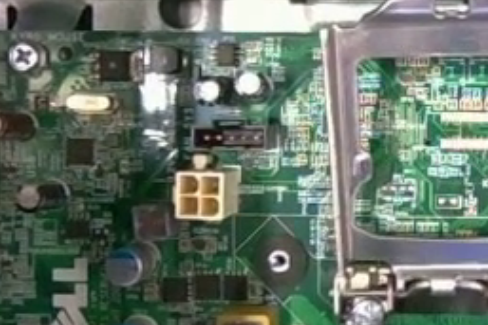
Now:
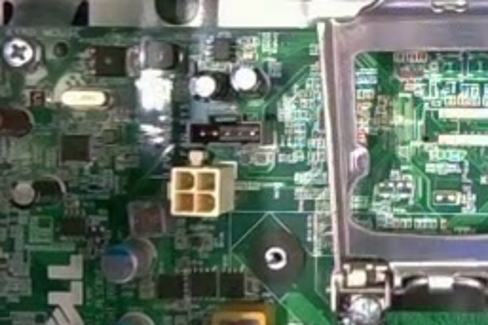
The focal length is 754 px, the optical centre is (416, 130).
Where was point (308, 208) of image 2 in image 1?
[311, 211]
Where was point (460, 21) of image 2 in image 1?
[462, 27]
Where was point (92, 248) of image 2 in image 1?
[96, 250]
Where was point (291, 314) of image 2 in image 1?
[294, 317]
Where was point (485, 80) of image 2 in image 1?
[486, 85]
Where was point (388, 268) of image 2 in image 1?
[391, 271]
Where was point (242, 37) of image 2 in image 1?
[245, 41]
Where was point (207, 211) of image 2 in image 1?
[211, 215]
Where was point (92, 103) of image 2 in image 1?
[96, 107]
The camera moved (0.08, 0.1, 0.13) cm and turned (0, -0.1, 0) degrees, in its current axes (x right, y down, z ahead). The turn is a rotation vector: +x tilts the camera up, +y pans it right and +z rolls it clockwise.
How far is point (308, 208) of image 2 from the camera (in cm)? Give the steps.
Same point in image 1: (311, 211)
Lens distortion: small
Corrected for the turn = (311, 211) rotated by (0, 0.1, 0) degrees = (312, 211)
Parallax in x = 312 − 308 = 4 px, too small to triangulate
Depth by eye ≈ 16.3 cm
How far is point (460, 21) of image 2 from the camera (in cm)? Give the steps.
Same point in image 1: (462, 27)
Lens distortion: small
Corrected for the turn = (462, 27) rotated by (0, 0.1, 0) degrees = (463, 27)
Parallax in y = 27 − 21 = 6 px, too small to triangulate
Depth by eye ≈ 13.7 cm
